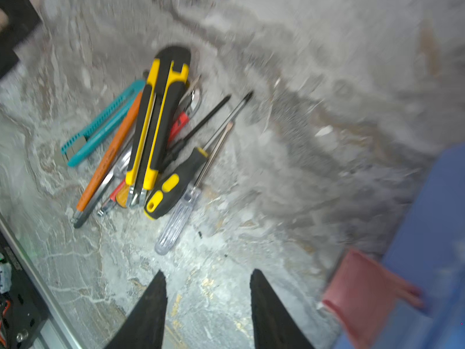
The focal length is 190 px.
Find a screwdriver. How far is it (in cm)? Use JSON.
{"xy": [171, 187], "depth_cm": 19.3}
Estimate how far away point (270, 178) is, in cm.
18.5
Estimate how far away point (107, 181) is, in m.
0.240
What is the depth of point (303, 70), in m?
0.186
